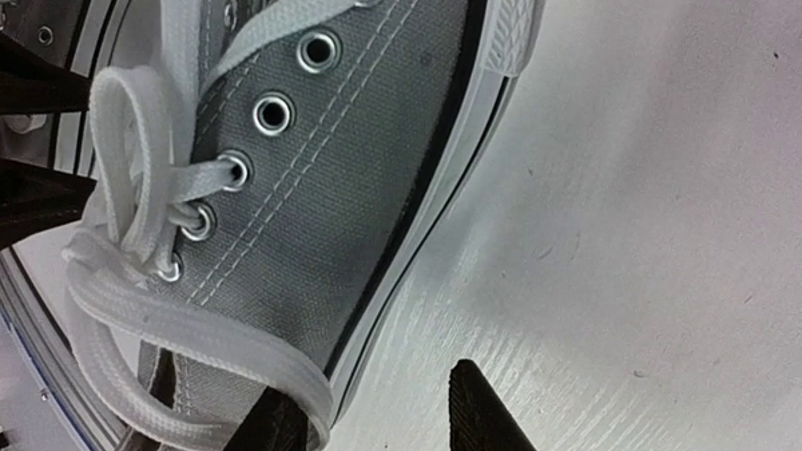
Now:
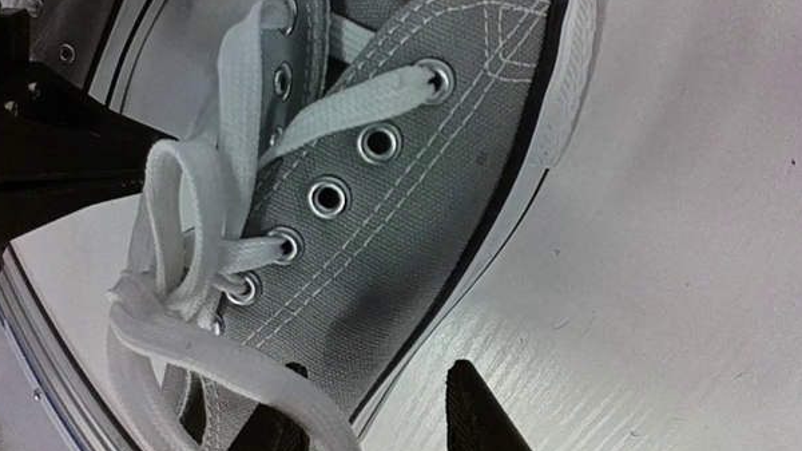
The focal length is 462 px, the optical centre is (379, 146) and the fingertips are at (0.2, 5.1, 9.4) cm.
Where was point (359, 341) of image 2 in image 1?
[318, 270]
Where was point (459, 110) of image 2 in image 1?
[396, 10]
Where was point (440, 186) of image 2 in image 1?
[384, 90]
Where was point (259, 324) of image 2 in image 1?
[217, 260]
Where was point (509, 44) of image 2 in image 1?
out of view
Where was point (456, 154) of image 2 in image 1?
[398, 55]
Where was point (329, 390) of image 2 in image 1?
[292, 329]
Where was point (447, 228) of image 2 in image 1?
[397, 136]
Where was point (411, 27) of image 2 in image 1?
out of view
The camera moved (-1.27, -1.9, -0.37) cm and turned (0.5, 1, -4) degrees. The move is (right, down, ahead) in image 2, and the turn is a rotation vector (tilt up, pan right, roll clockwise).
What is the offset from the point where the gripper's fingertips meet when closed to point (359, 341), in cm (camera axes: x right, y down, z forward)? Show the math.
In image 1: (318, 270)
Lens distortion: too large to triangulate
Estimated depth ≈ 10.6 cm
Right of the camera ≈ -0.5 cm
Down from the camera ≈ 4.7 cm
From the fingertips = (right, down, depth) − fingertips = (-0.5, 4.7, 10.6) − (0.2, 5.1, 9.4) = (-0.7, -0.4, 1.2) cm
If I closed now, would that point be between the fingertips? maybe
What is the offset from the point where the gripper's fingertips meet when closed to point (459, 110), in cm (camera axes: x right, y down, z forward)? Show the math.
In image 1: (396, 10)
Lens distortion: small
With the camera's turn undone = (396, 10) rotated by (-0.5, -1, 4) degrees = (397, 16)
Shift in y = 16 − 110 = -94 px
Pixels from centre = 16 − 146 = -130 px
Depth = (focal length × move down − pixels from centre × move ahead) / shift = (462 × (-1.9) − (-130) × (-0.37)) / (-94) = (-877.8 − 48.1) / (-94) = -925.9 / (-94) = 9.8 cm
Right of the camera = (x − centre x) × depth / focal length = (459 − 379) × 9.8 / 462 = 1.7 cm
Down from the camera = (y − centre y) × depth / focal length = (110 − 146) × 9.8 / 462 = -0.8 cm
From the fingertips = (right, down, depth) − fingertips = (1.7, -0.8, 9.8) − (0.2, 5.1, 9.4) = (1.5, -5.9, 0.4) cm
If I closed now, would that point be between the fingertips? no
